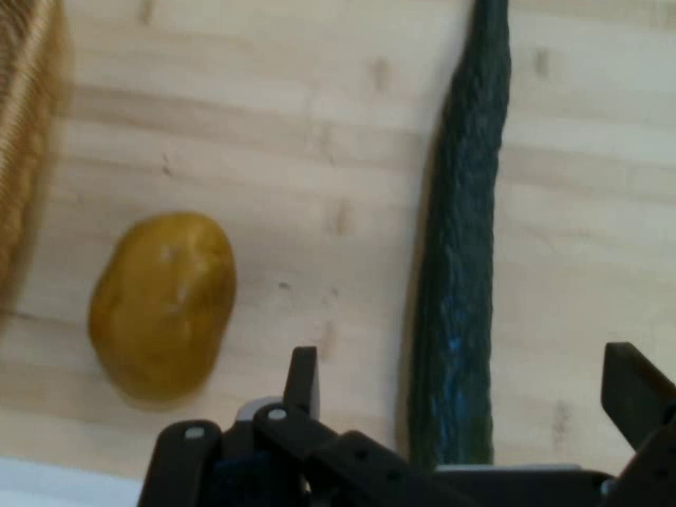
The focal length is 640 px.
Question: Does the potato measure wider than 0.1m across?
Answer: No.

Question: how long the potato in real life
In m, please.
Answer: close to 0.089m

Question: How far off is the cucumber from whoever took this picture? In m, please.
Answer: Estimated at 0.290m.

